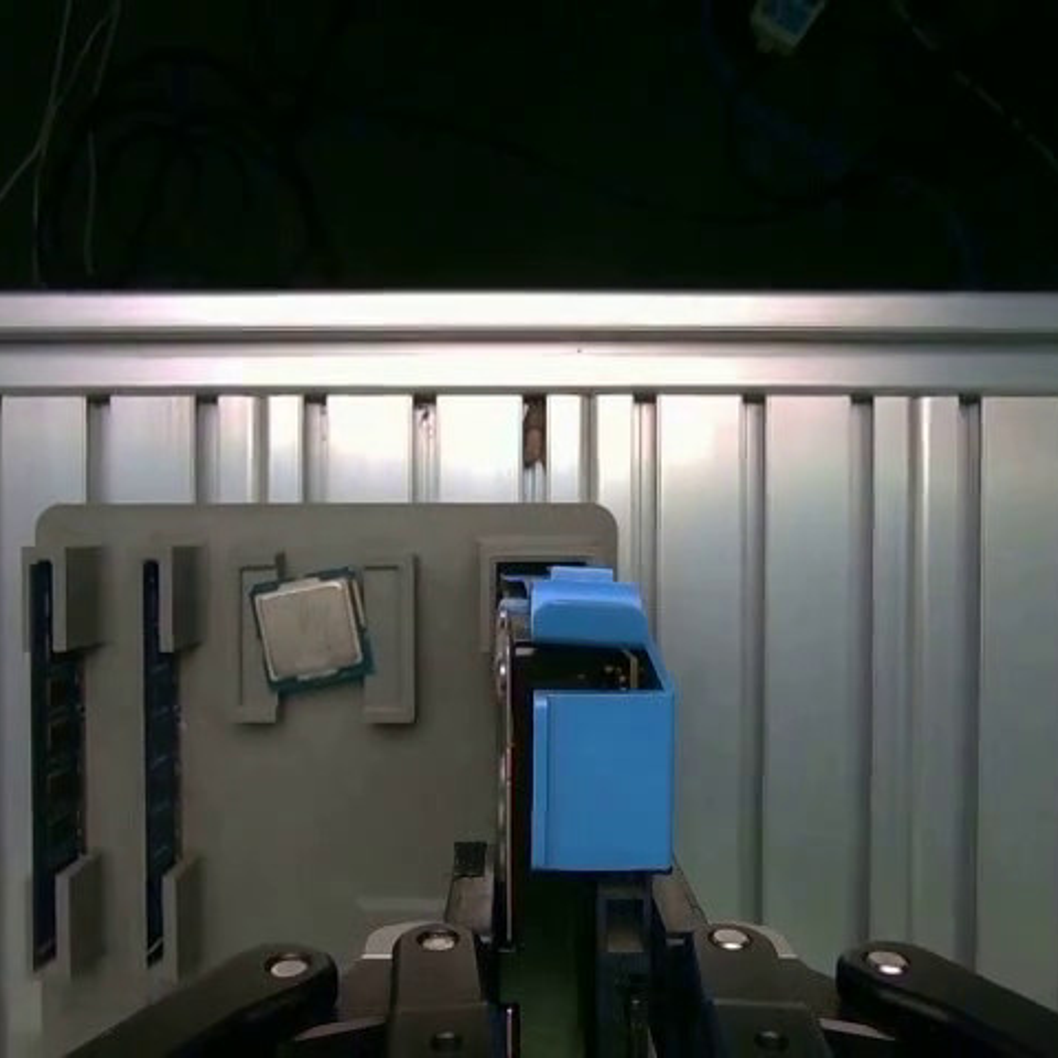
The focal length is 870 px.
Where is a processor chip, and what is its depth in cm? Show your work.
Position in the image: (311, 627)
Opposite edges: (302, 579), (322, 685)
Apparent size = √((322 − 302)² + (685 − 579)²) = 108 px
Physical size ≈ 3.7 cm
Distance = focal length × physical size / apparent size = 870 × 3.7 / 108 = 29.8 cm
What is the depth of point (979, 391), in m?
0.315
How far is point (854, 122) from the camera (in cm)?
101.6
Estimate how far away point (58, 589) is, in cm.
28.5
